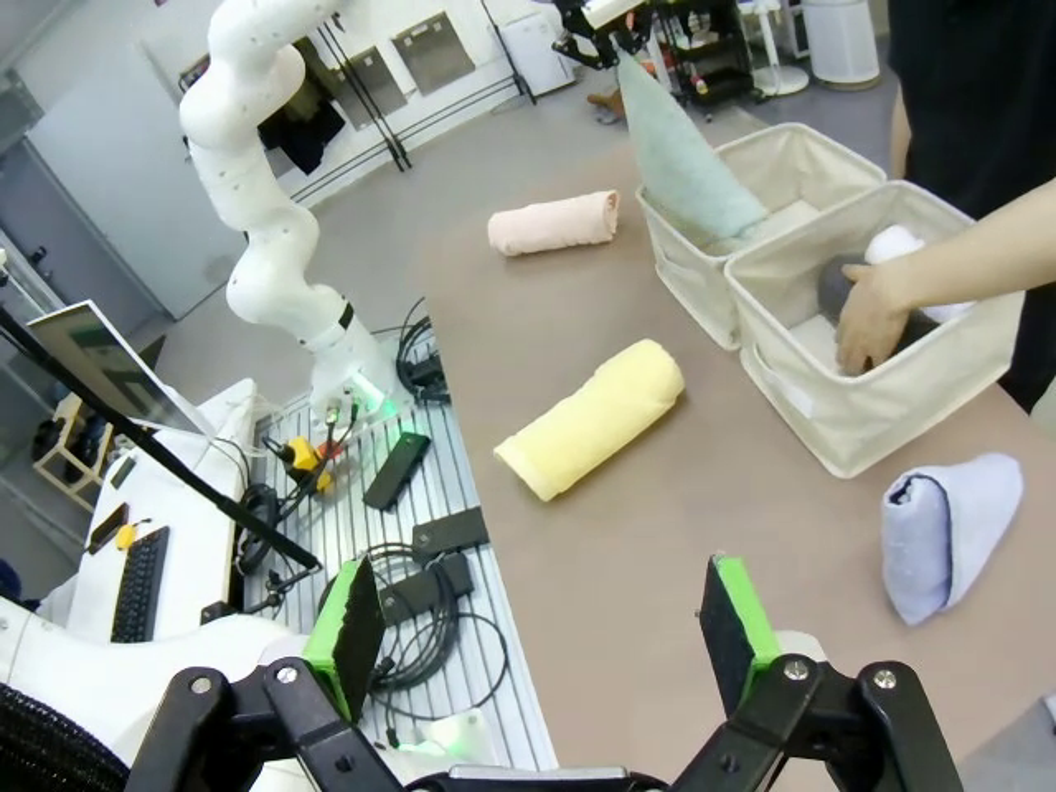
To fit around the white terry towel @ x=578, y=221, the fingers should spread 0.08 m.
Based on the photo, the length of the white terry towel @ x=578, y=221 is estimated at 0.22 m.
The estimated distance from the white terry towel @ x=578, y=221 to the keyboard @ x=144, y=565 is 1.03 m.
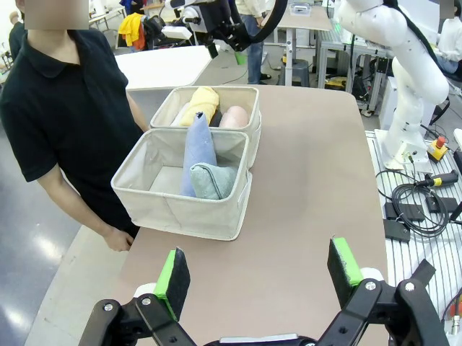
To fit around the pale mint-green towel, the fingers should spread 0.06 m.
The estimated distance from the pale mint-green towel @ x=212, y=182 to the black shirt @ x=66, y=115 is 0.40 m.
